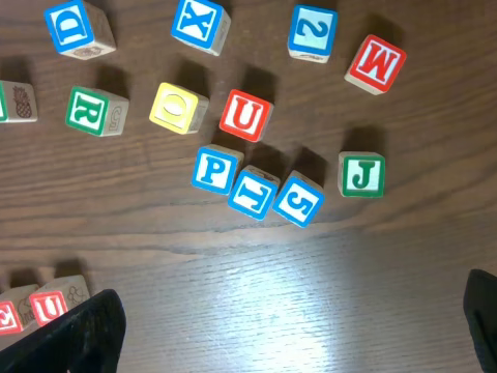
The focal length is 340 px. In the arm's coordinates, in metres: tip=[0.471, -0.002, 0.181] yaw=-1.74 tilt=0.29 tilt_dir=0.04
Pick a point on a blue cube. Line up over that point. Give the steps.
Blue cube: at (312, 35)
Spot straight below the gripper: (296, 201)
Gap right in the image ≈ 0.010 m
Gap up in the image ≈ 0.116 m
Image right, in the arm's axes = (cos(yaw), sin(yaw)) = (cos(-1.74), sin(-1.74)) = (-0.168, -0.986)
Image up, in the arm's axes = (-sin(yaw), cos(yaw)) = (0.986, -0.168)
Move = gap right * image right + gap up * image up = 0.010 * (-0.168, -0.986) + 0.116 * (0.986, -0.168) = (0.113, -0.029) m
New position = tip + move = (0.471, -0.002) + (0.113, -0.029) = (0.584, -0.031) m
Distance to move = sqrt(0.113^2 + (-0.029)^2) = 0.117 m
Lined up to begin with (within 0.02 m)? 0.117 >= 0.02, so no
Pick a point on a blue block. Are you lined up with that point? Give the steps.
Blue block: at (300, 198)
Spot straight below the gripper: (296, 201)
Gap right in the image ≈ 0.003 m
Gap up in the image ≈ 0.002 m
Image right, in the arm's axes = (cos(yaw), sin(yaw)) = (cos(-1.74), sin(-1.74)) = (-0.168, -0.986)
Image up, in the arm's axes = (-sin(yaw), cos(yaw)) = (0.986, -0.168)
Move = gap right * image right + gap up * image up = 0.003 * (-0.168, -0.986) + 0.002 * (0.986, -0.168) = (0.001, -0.003) m
New position = tip + move = (0.471, -0.002) + (0.001, -0.003) = (0.472, -0.005) m
Distance to move = sqrt(0.001^2 + (-0.003)^2) = 0.003 m
Lined up (within 0.02 m)? 0.003 < 0.02, so yes
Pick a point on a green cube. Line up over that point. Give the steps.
Green cube: at (360, 164)
Spot straight below the gripper: (296, 201)
Gap right in the image ≈ 0.046 m
Gap up in the image ≈ 0.029 m
Image right, in the arm's axes = (cos(yaw), sin(yaw)) = (cos(-1.74), sin(-1.74)) = (-0.168, -0.986)
Image up, in the arm's axes = (-sin(yaw), cos(yaw)) = (0.986, -0.168)
Move = gap right * image right + gap up * image up = 0.046 * (-0.168, -0.986) + 0.029 * (0.986, -0.168) = (0.021, -0.050) m
New position = tip + move = (0.471, -0.002) + (0.021, -0.050) = (0.492, -0.052) m
Distance to move = sqrt(0.021^2 + (-0.050)^2) = 0.054 m
Lined up to begin with (within 0.02 m)? 0.054 >= 0.02, so no
